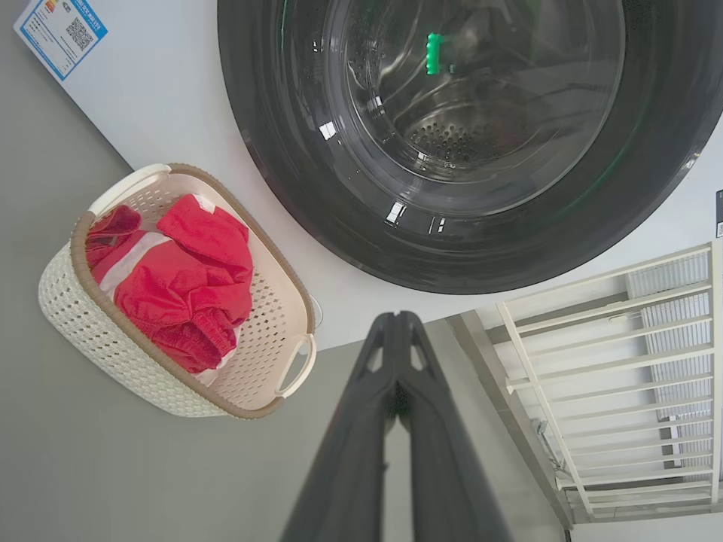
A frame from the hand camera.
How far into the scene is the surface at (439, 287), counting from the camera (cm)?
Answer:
About 46.1cm
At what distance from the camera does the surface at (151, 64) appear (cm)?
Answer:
About 42.2cm
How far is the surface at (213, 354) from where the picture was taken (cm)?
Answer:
About 44.3cm
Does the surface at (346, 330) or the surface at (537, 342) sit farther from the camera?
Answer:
The surface at (537, 342)
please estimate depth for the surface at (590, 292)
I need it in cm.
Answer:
About 147.5cm
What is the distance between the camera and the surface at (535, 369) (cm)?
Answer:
About 173.5cm
